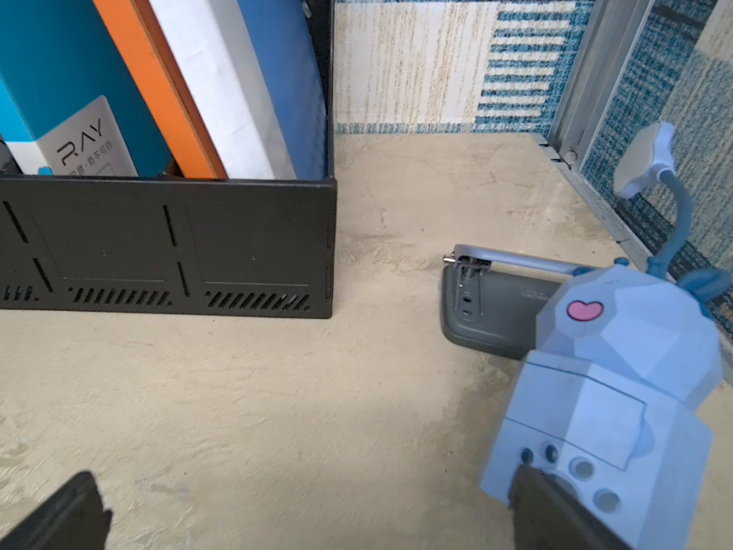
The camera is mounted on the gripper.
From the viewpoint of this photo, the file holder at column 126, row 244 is 21.2 centimetres away.
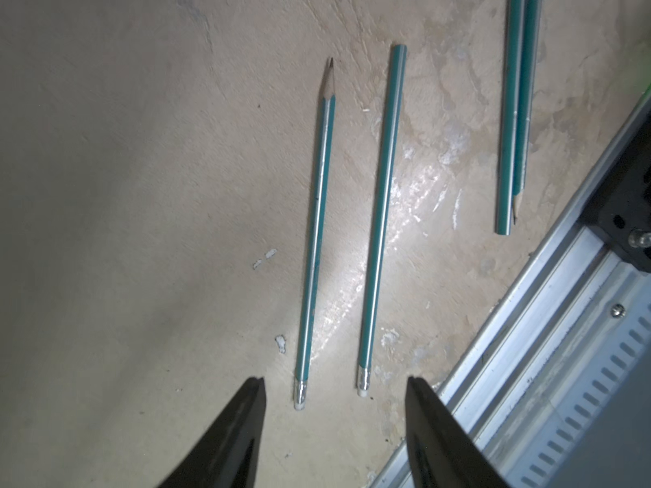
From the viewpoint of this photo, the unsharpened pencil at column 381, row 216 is 15.0 centimetres away.
